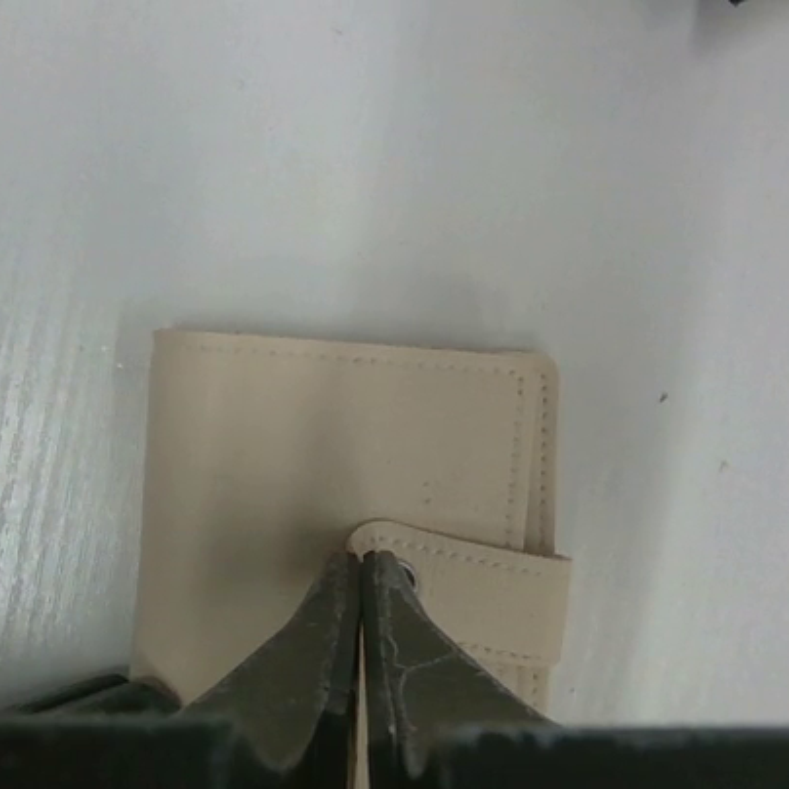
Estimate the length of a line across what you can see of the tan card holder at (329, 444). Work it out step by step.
Actual size: about 8.0 cm
Edge pixels: (143, 513), (553, 538)
Size in pixels = sqrt((553 - 143)^2 + (538 - 513)^2) = 411 px
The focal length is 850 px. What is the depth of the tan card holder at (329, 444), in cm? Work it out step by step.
Depth = focal length * actual size / size in pixels = 850 * 8.0 / 411 = 16.5 cm
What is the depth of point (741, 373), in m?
0.184
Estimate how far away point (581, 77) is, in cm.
17.4
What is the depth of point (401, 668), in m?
0.091
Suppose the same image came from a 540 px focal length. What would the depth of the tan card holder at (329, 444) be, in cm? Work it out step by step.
Depth = focal length * actual size / size in pixels = 540 * 8.0 / 411 = 10.5 cm
